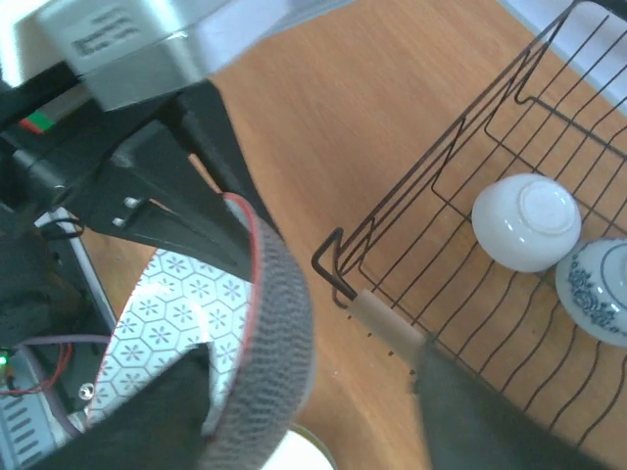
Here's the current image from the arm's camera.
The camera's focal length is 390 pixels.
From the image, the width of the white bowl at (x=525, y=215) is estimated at 0.10 m.
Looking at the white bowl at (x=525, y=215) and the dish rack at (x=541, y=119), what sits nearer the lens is the white bowl.
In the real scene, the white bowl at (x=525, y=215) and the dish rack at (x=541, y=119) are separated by 0.21 m, point to point.
